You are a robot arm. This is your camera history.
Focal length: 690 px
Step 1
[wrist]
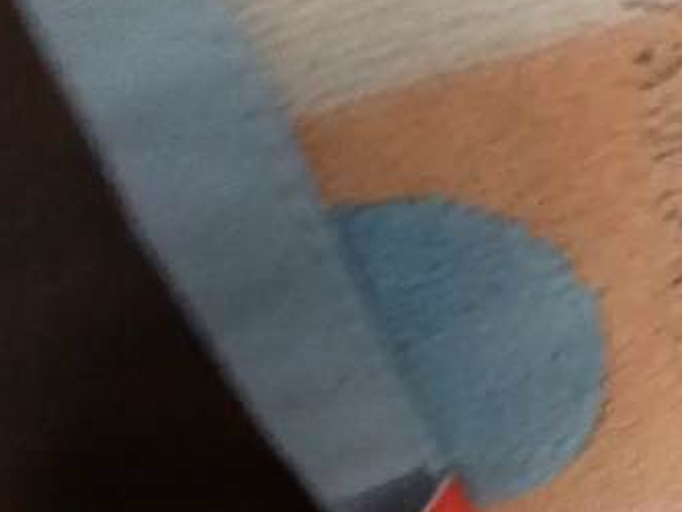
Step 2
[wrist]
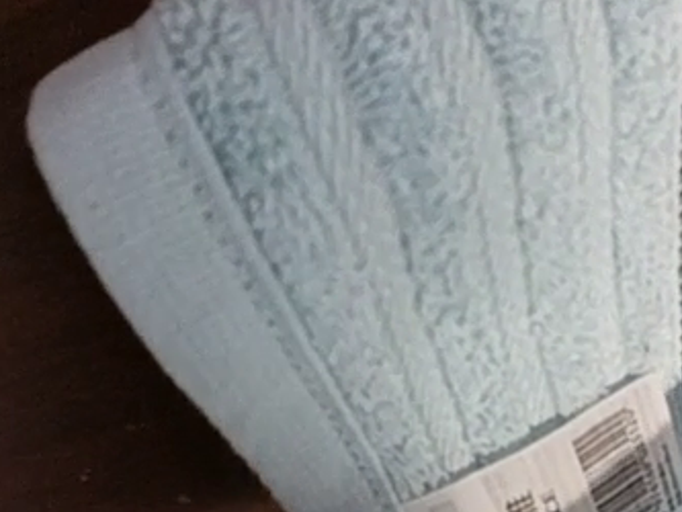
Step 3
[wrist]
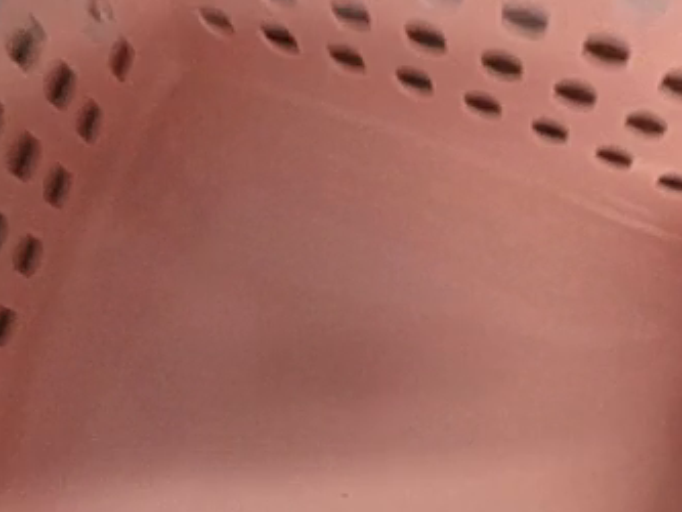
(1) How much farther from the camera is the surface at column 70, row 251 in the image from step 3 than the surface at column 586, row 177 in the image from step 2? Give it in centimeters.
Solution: 6.9 centimeters
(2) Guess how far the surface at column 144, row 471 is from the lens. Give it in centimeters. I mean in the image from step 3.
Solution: 14.5 centimeters
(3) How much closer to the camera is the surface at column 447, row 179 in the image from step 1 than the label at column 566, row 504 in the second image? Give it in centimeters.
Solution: 4.9 centimeters
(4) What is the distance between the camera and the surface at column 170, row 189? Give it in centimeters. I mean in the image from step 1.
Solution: 6.5 centimeters
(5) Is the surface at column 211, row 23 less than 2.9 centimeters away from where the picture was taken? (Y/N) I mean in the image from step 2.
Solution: N
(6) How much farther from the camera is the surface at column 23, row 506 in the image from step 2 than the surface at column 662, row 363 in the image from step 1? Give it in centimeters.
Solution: 2.7 centimeters
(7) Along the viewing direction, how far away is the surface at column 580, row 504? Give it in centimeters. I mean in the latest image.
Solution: 14.4 centimeters
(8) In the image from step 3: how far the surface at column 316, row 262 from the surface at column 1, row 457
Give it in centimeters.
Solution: 8.8 centimeters
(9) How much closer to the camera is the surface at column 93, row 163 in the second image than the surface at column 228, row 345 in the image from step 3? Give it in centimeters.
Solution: 8.3 centimeters
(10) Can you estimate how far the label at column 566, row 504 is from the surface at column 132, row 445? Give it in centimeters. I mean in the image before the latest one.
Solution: 7.3 centimeters
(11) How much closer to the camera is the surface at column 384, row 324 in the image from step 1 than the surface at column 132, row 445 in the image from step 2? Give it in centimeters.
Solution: 2.6 centimeters
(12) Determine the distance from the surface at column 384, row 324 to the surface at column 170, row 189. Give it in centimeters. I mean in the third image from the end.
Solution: 2.5 centimeters
